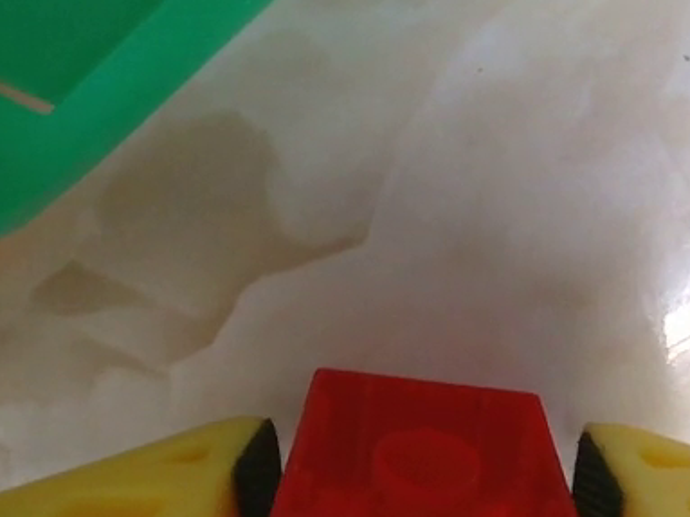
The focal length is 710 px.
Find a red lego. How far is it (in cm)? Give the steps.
Location: (426, 510)
Edges: (278, 497), (570, 497)
Span in pixels = 570 - 278 = 292 px
Actual span ≈ 3.1 cm
Distance = focal length × actual span / span in pixels = 710 × 3.1 / 292 = 7.5 cm
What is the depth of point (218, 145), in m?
0.091
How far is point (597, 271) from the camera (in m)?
0.095
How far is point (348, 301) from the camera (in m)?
0.096
